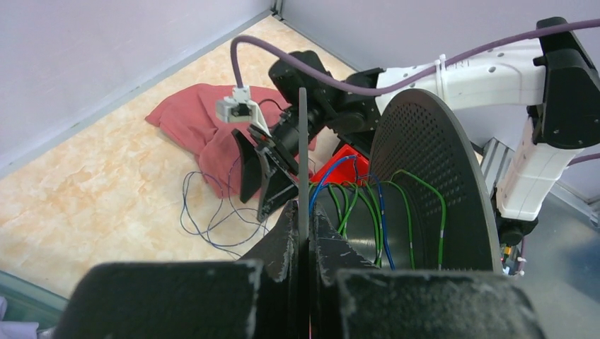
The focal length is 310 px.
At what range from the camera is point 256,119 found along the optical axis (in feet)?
1.36

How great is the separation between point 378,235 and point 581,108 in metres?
0.31

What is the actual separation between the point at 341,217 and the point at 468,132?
0.83 m

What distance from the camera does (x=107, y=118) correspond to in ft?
1.96

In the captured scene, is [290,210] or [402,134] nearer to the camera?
[290,210]

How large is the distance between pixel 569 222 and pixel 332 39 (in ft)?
2.57

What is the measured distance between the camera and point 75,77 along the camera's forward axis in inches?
21.37

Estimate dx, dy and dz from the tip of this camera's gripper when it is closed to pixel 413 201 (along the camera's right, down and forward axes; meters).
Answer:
(0.057, -0.002, 0.012)

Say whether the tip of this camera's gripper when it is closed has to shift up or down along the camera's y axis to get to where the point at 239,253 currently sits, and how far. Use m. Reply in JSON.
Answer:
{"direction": "down", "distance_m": 0.126}

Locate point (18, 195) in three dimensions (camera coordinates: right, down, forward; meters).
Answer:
(-0.466, 0.043, 0.492)

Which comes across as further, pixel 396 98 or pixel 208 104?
pixel 208 104

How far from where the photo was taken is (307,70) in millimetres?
394

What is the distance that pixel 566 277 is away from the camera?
657 mm

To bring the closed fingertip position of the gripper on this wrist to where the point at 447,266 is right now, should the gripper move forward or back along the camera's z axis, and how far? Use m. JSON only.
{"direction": "back", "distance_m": 0.027}

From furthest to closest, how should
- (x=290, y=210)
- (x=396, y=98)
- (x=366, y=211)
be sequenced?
1. (x=396, y=98)
2. (x=366, y=211)
3. (x=290, y=210)

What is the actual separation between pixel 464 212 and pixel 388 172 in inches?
3.30

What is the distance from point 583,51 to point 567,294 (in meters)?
0.56

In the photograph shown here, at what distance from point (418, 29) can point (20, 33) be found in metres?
0.77

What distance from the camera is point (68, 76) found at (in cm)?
53.2

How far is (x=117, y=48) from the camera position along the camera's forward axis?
1.893ft

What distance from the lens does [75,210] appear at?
50.1 cm

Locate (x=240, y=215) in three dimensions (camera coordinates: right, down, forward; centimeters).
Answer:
(-11.9, 8.4, 56.3)

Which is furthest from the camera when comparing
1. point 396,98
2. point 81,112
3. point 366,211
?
point 81,112

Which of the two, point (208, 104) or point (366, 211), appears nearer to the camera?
point (366, 211)

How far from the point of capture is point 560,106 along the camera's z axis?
0.32 m

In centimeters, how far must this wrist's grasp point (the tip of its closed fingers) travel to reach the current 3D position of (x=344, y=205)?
2.6

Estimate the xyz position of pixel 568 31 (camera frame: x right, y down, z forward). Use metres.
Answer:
(0.281, -0.148, 0.323)
